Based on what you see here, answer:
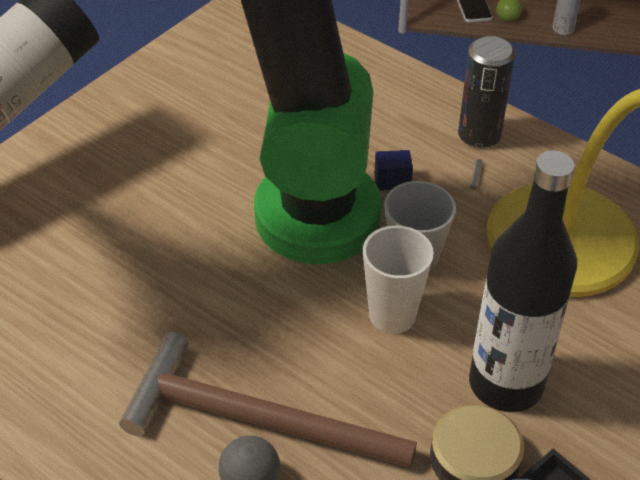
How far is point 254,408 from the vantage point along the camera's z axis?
3.484 ft

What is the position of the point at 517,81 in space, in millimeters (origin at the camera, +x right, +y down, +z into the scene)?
(460, -369, 2582)

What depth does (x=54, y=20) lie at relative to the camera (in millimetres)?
1180

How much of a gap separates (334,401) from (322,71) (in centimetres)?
32.4

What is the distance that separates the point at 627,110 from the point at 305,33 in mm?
310

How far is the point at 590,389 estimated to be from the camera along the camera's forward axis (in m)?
1.109

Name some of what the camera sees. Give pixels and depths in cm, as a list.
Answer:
- block (392, 168): 127.2 cm
- bottle (526, 295): 96.0 cm

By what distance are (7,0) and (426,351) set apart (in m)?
2.004

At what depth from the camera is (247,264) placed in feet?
3.997

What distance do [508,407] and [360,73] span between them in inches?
14.74

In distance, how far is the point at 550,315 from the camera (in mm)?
983

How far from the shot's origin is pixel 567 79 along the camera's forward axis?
2588 mm

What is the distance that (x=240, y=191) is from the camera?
4.248 ft

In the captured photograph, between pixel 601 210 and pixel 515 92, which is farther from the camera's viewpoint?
pixel 515 92

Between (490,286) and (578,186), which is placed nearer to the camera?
(490,286)

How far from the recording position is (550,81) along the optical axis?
2.583 meters

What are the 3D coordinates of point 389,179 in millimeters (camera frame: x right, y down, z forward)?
(81, -70, 1285)

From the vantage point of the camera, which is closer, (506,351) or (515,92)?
(506,351)
